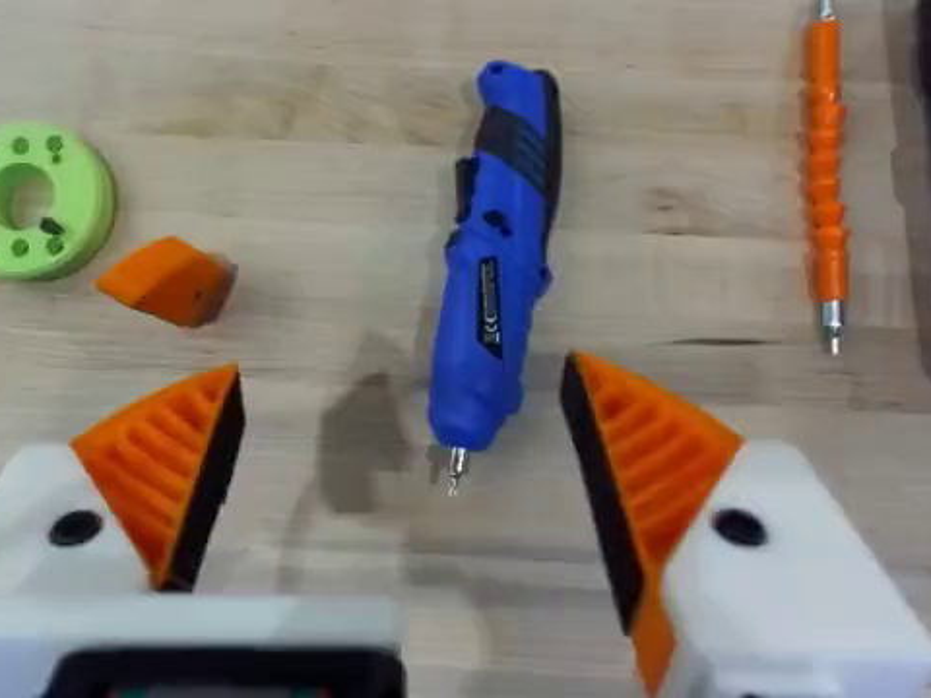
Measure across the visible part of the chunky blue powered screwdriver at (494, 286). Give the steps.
True span ≈ 20.0 cm
Endpoints: (477, 451), (519, 65)
Span in the image = √((519 − 477)² + (451 − 65)²) = 388 px
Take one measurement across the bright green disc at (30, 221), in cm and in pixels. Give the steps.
True span ≈ 8.7 cm
Endpoints: (30, 123), (30, 278)
Span in the image = 278 − 123 = 155 px
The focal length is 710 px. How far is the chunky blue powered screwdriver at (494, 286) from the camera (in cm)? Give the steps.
Distance = focal length × true span / span in the image = 710 × 20.0 / 388 = 36.6 cm
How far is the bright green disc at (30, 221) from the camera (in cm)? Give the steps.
Distance = focal length × true span / span in the image = 710 × 8.7 / 155 = 39.9 cm
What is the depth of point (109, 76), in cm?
41.5
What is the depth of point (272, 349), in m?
0.395
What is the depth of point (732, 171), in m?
0.397
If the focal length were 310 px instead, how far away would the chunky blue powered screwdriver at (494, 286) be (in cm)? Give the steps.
Distance = focal length × true span / span in the image = 310 × 20.0 / 388 = 16.0 cm
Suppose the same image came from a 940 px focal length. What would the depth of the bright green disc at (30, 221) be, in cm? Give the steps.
Distance = focal length × true span / span in the image = 940 × 8.7 / 155 = 52.8 cm
